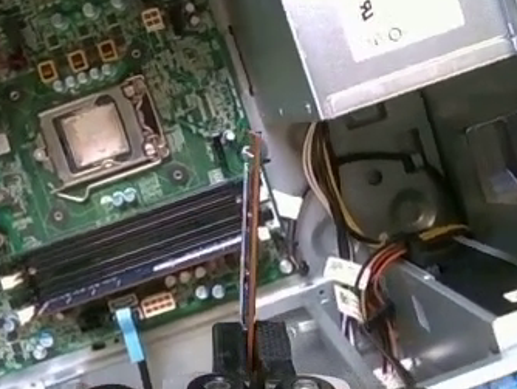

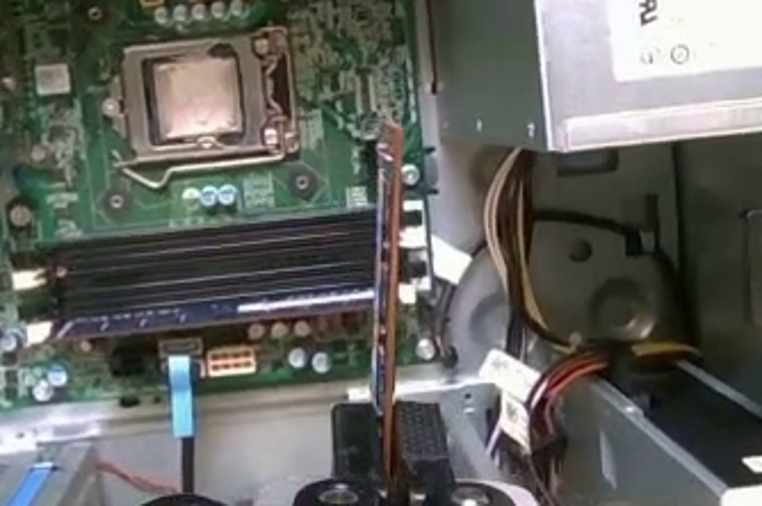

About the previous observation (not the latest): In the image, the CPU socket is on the left.
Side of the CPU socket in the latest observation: left.
